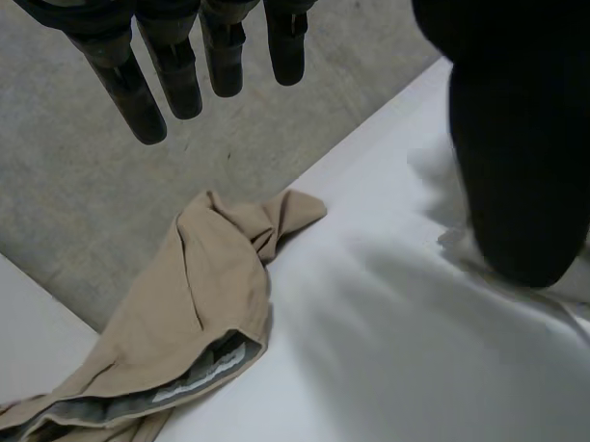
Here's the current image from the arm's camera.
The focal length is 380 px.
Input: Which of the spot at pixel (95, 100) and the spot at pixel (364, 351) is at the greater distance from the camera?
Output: the spot at pixel (95, 100)
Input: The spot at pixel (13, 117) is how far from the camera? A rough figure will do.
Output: about 54 centimetres
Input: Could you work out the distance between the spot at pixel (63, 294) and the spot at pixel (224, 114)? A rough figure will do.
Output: about 39 centimetres
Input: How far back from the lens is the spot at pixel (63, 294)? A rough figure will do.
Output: about 61 centimetres
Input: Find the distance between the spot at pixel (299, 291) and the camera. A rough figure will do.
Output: about 29 centimetres
